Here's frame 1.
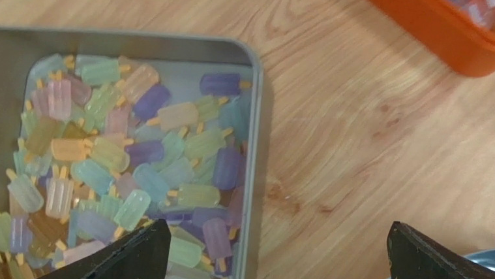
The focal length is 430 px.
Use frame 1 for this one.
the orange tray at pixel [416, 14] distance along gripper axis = 16 cm
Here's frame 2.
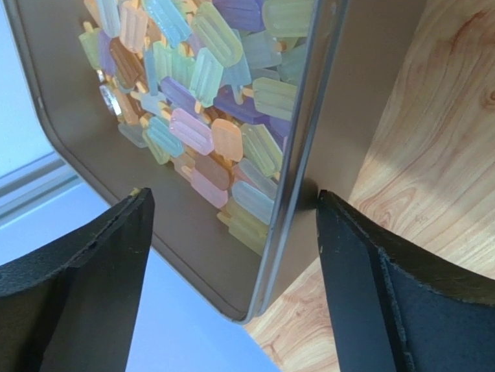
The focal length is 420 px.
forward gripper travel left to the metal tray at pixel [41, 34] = 11 cm
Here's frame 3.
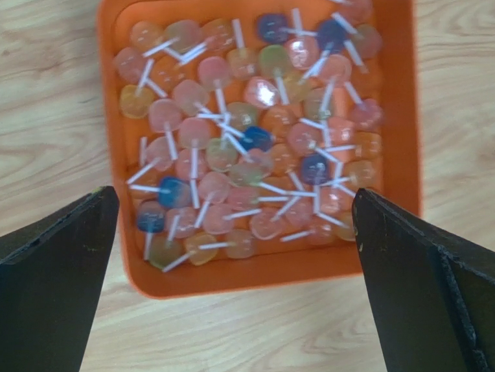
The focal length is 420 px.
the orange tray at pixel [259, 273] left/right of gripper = right
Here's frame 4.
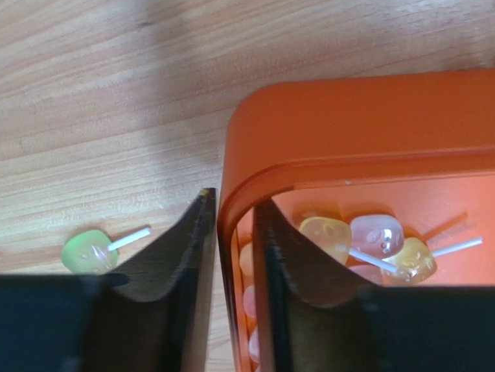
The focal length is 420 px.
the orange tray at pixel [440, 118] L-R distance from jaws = right by 6 cm
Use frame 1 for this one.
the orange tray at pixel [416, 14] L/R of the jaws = right
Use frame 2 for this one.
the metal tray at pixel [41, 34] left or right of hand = left
